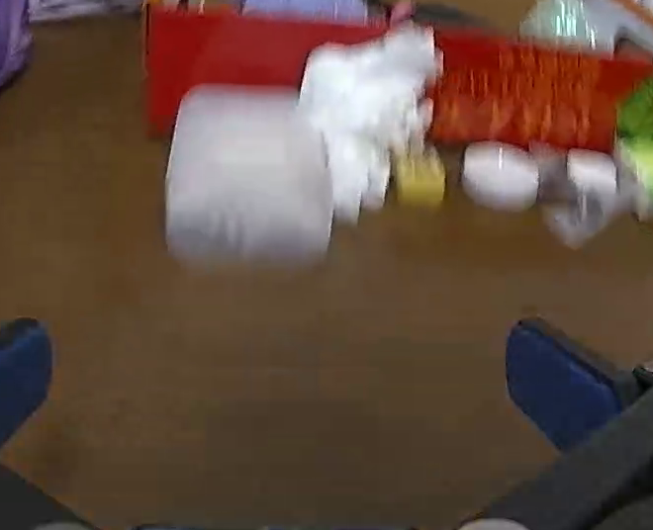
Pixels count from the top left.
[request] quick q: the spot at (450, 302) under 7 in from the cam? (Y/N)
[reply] N
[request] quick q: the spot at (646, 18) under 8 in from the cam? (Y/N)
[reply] N
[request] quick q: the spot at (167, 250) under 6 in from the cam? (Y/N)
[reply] N
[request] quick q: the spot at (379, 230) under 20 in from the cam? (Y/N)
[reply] Y
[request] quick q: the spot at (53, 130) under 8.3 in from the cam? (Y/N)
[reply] N
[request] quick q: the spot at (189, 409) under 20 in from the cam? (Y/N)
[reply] Y
